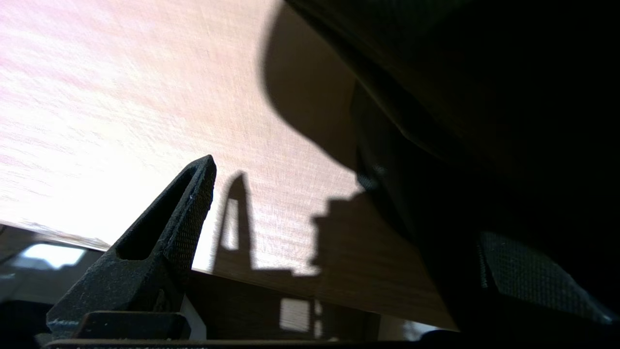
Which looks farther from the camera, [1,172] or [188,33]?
[188,33]

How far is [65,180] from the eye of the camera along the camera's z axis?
0.434 feet

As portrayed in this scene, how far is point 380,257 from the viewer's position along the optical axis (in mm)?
141

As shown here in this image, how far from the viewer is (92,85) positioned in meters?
0.147

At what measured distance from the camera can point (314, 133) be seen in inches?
6.12

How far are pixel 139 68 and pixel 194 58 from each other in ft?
0.088

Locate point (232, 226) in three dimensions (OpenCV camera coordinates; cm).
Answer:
(-3.5, 2.2, 13.6)

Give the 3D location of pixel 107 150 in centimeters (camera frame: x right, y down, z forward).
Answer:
(-9.2, -1.2, 13.9)

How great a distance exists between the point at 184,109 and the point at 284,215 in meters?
0.071

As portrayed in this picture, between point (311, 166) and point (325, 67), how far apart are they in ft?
0.190

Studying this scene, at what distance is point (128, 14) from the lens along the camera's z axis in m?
0.162

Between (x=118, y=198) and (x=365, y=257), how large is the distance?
0.362 feet

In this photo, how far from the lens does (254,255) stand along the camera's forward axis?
5.26 inches

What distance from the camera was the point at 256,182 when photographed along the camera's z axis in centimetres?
14.4

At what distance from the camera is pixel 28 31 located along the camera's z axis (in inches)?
5.96

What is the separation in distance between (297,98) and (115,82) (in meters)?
0.088

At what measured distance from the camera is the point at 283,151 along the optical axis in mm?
150

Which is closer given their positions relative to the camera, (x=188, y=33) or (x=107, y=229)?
(x=107, y=229)

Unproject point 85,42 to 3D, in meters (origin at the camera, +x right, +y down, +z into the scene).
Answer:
(-0.114, -0.067, 0.154)

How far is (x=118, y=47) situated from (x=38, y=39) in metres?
0.037

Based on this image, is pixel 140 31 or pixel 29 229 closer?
pixel 29 229
